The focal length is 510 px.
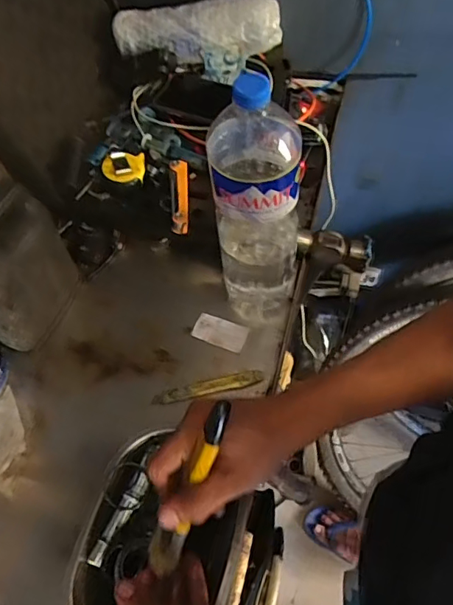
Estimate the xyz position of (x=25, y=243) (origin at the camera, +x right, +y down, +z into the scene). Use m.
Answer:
(-0.221, -0.065, 0.560)

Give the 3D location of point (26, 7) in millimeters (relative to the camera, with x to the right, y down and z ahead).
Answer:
(-265, -392, 667)

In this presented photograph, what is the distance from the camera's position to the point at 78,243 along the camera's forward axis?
0.723 m

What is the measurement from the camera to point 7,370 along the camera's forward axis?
2.040ft

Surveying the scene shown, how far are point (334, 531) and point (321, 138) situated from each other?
0.973 metres

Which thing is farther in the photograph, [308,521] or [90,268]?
[308,521]

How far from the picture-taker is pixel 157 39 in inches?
29.48

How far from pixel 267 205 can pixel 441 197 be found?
69.8 centimetres

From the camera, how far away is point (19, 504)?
56.8cm

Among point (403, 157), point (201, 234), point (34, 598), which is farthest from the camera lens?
point (403, 157)

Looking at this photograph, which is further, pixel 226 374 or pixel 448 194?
pixel 448 194

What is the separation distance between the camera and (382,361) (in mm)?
415

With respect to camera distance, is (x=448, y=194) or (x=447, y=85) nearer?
(x=447, y=85)

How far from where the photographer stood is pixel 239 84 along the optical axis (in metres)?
0.412

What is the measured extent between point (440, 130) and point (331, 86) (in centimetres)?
23.4

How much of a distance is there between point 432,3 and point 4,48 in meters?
0.579

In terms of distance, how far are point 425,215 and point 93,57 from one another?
28.57 inches

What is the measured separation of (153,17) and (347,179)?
49.2 centimetres

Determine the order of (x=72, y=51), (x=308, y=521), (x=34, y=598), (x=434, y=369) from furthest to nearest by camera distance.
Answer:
(x=308, y=521)
(x=72, y=51)
(x=34, y=598)
(x=434, y=369)

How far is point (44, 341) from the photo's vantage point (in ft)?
2.156

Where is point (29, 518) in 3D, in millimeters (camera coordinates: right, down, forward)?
(-216, 235, 565)

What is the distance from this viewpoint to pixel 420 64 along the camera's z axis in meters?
0.809

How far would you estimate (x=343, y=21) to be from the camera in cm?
78.5
